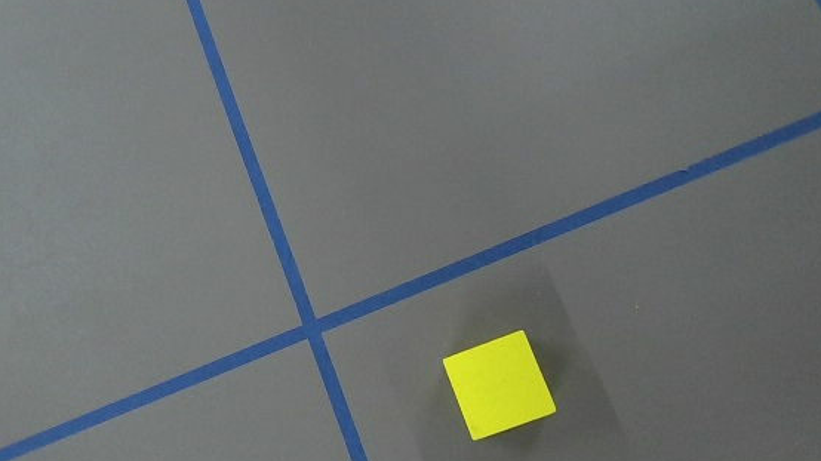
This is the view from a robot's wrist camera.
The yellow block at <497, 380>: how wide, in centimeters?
About 5.0 centimeters across.
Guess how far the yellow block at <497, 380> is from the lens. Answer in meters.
The camera is 0.396 meters from the yellow block at <497, 380>.
